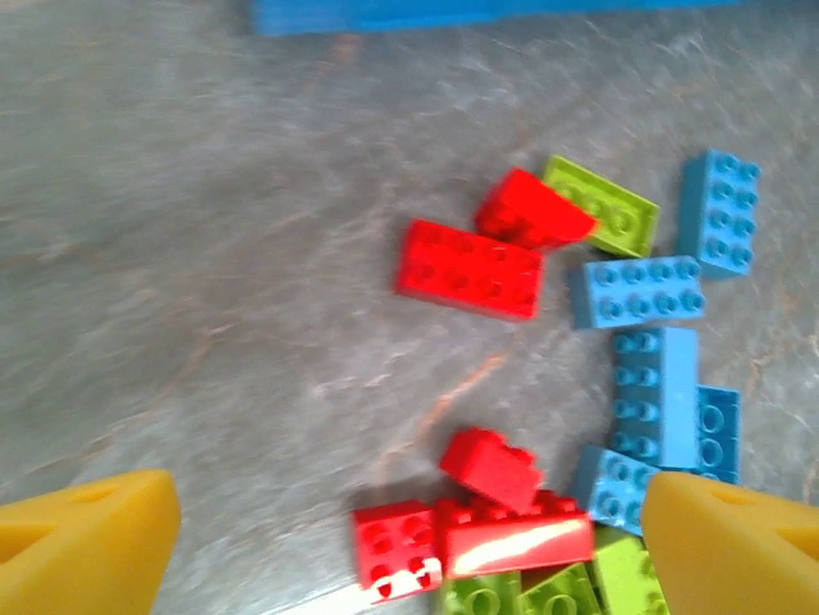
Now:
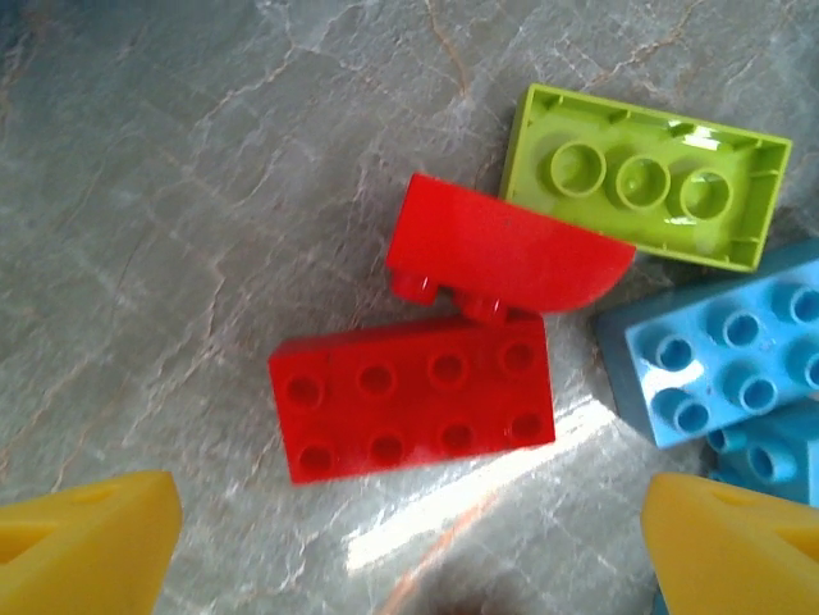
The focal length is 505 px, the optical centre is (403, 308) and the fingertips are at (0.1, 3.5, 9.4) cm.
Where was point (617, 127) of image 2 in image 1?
[589, 183]
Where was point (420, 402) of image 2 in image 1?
[486, 267]
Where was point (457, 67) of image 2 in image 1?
[521, 138]
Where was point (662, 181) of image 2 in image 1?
[607, 210]
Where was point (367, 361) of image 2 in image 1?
[464, 239]
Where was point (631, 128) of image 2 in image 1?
[595, 186]
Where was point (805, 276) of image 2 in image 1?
[666, 261]
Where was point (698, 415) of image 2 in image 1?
[617, 312]
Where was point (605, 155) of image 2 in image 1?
[584, 193]
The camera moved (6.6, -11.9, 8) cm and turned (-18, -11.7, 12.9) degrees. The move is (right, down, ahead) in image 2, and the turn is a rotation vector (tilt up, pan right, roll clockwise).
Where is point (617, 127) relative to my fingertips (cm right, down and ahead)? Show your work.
In image 1: (589, 183)
Lens distortion: small
Corrected for the turn = (589, 183) rotated by (18, 11.7, -12.9) degrees = (698, -99)
Disparity in y = -99 - 127 = -226 px
Pixels from centre = -99 - 308 = -407 px
Depth = (focal length · move down - pixels from centre · move ahead) / disparity = (505 · (-11.9) - (-407) · 8) / (-226) = (-6009.5 - (-3256)) / (-226) = -2753.5 / (-226) = 12.2 cm
Right of the camera = (x - centre x) · depth / focal length = (617 - 403) · 12.2 / 505 = 5.2 cm
Down from the camera = (y - centre y) · depth / focal length = (127 - 308) · 12.2 / 505 = -4.4 cm
From the fingertips = (right, down, depth) - fingertips = (5.2, -4.4, 12.2) - (0.1, 3.5, 9.4) = (5.1, -7.9, 2.8) cm
If I closed now, would that point be between the fingertips? no
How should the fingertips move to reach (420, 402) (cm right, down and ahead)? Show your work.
In image 1: (486, 267)
Lens distortion: small
Corrected for the turn = (486, 267) rotated by (18, 11.7, -12.9) degrees = (577, 57)
Disparity in y = 57 - 402 = -345 px
Pixels from centre = 57 - 308 = -251 px
Depth = (focal length · move down - pixels from centre · move ahead) / disparity = (505 · (-11.9) - (-251) · 8) / (-345) = (-6009.5 - (-2008)) / (-345) = -4001.5 / (-345) = 11.6 cm
Right of the camera = (x - centre x) · depth / focal length = (420 - 403) · 11.6 / 505 = 0.4 cm
Down from the camera = (y - centre y) · depth / focal length = (402 - 308) · 11.6 / 505 = 2.2 cm
From the fingertips = (right, down, depth) - fingertips = (0.4, 2.2, 11.6) - (0.1, 3.5, 9.4) = (0.3, -1.3, 2.2) cm
If I closed now, would that point be between the fingertips? no
